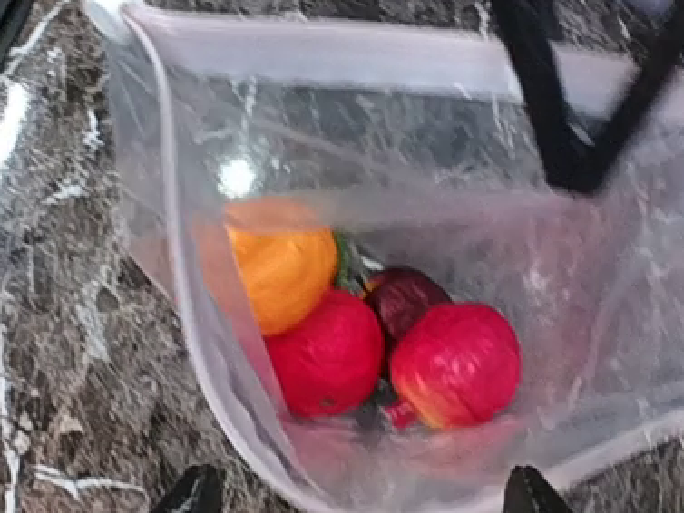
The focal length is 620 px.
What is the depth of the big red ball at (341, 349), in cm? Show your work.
True size ~ 6.1 cm
Endpoints: (277, 372), (381, 335)
Size in pixels = sqrt((381 - 277)**2 + (372 - 335)**2) = 110 px
Distance = focal length * true size / size in pixels = 620 * 6.1 / 110 = 34.4 cm
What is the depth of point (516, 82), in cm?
15.7
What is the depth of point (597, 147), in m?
0.150
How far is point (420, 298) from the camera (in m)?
0.360
